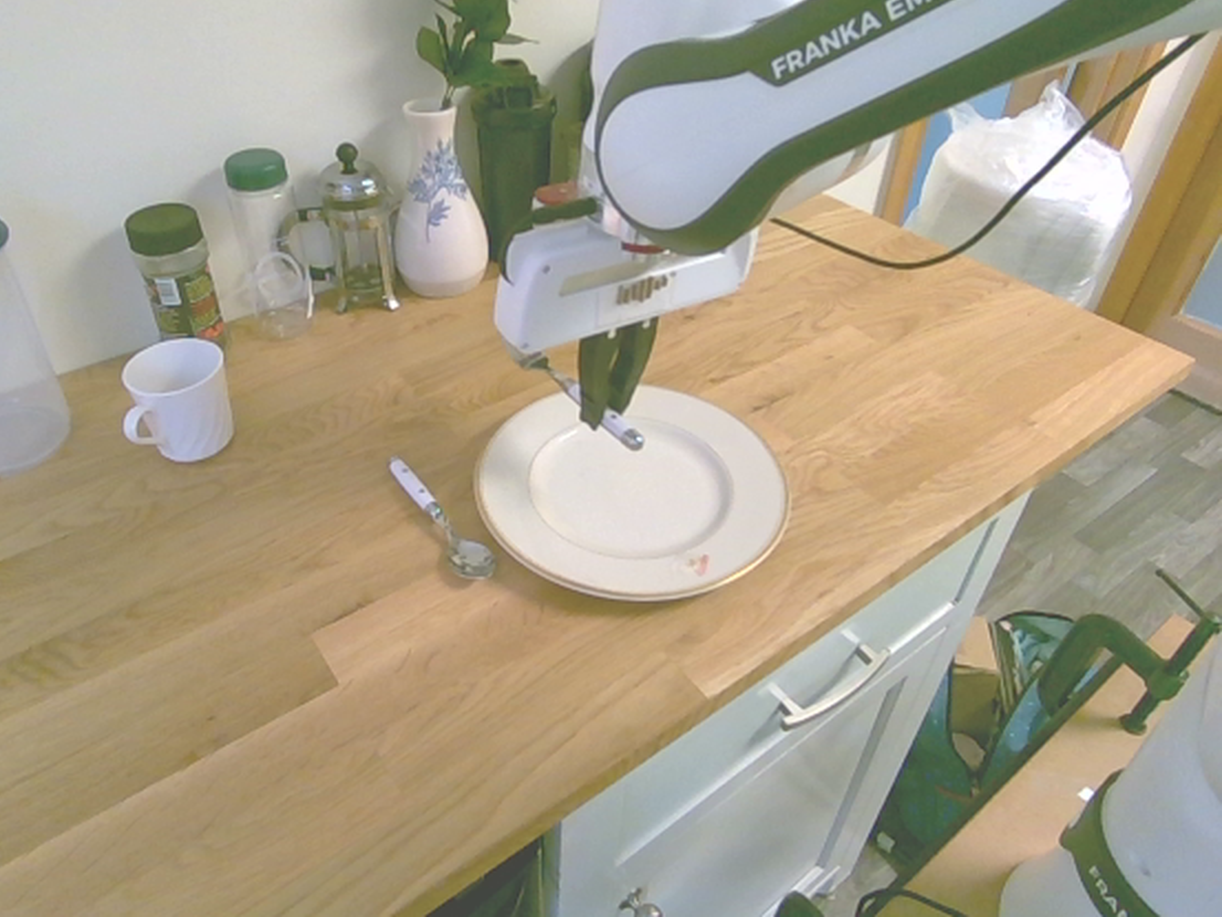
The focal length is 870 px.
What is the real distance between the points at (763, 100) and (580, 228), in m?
0.205
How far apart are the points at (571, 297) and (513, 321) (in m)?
0.041
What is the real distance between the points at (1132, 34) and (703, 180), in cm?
15.5
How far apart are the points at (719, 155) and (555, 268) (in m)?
0.180
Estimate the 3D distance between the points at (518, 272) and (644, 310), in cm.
10.8
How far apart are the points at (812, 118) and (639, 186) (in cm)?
8.1
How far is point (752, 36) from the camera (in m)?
0.354
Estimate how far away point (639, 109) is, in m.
0.388
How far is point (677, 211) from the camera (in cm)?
39.4
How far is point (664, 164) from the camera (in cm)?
38.6
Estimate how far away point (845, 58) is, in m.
0.331
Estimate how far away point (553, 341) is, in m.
0.576
